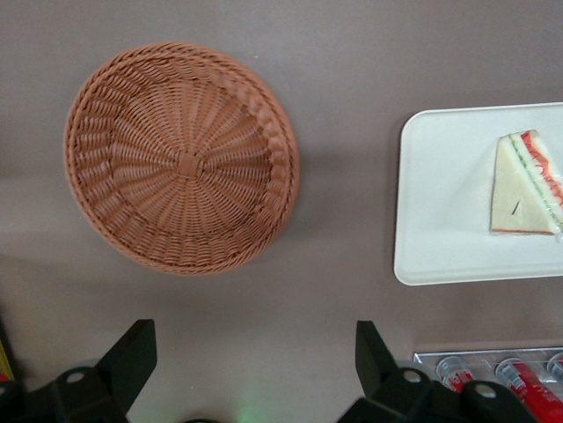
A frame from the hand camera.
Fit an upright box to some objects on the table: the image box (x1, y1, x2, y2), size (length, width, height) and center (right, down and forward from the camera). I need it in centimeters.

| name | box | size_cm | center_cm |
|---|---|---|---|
| brown wicker basket | [64, 43, 299, 275] | [28.2, 28.0, 5.8] | [-12.4, -5.9, 45.2] |

